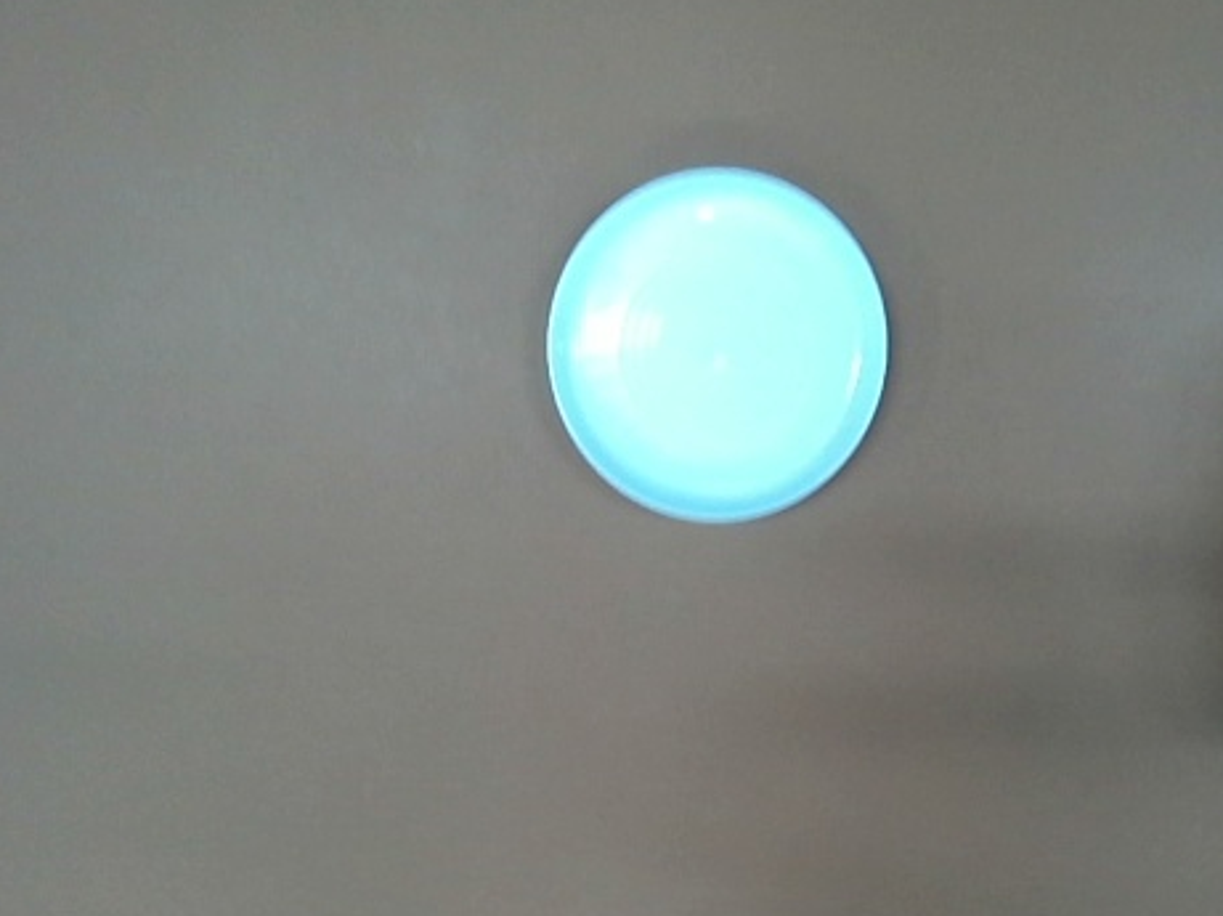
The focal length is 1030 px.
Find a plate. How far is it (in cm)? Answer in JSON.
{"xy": [717, 317], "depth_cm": 56.7}
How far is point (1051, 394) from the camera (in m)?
0.58
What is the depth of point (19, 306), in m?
0.58
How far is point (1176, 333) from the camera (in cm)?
57.4
